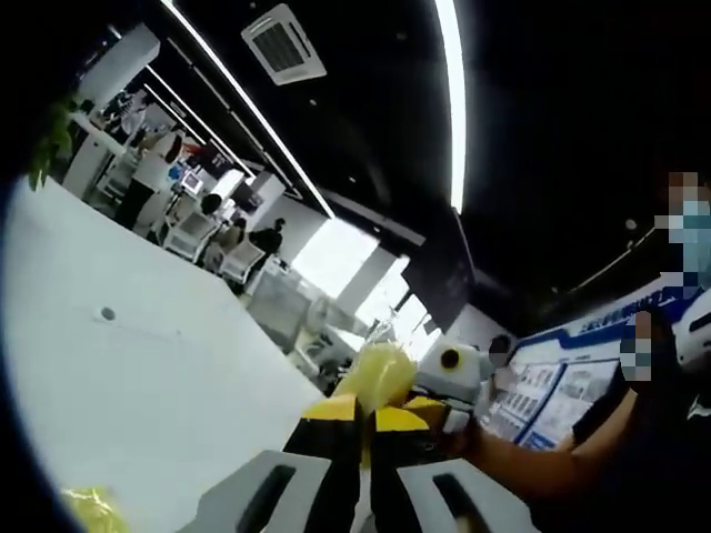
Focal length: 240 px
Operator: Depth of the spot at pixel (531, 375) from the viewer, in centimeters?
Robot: 219.9 centimeters
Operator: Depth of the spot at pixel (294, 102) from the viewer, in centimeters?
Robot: 236.9 centimeters
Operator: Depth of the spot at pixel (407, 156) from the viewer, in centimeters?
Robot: 245.1 centimeters
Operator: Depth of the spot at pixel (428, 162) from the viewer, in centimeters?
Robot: 235.6 centimeters
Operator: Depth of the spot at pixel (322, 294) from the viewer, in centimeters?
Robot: 481.9 centimeters
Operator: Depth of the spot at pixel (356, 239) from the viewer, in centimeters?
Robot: 519.7 centimeters
